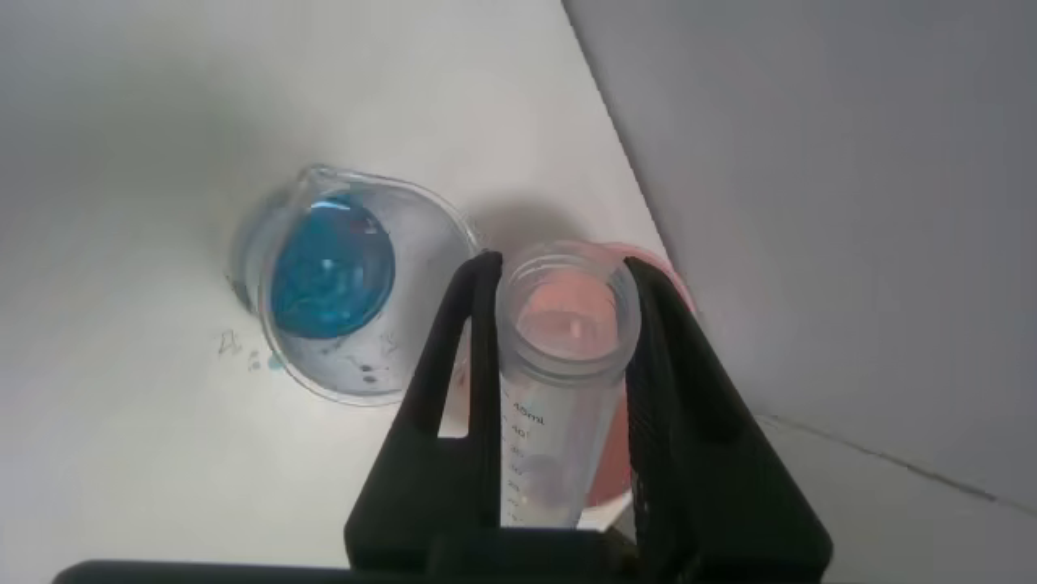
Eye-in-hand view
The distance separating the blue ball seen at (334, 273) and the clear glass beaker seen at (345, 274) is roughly 0.2 inches.
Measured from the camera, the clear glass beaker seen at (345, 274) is 10.6 inches away.
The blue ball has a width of 2.3 inches.
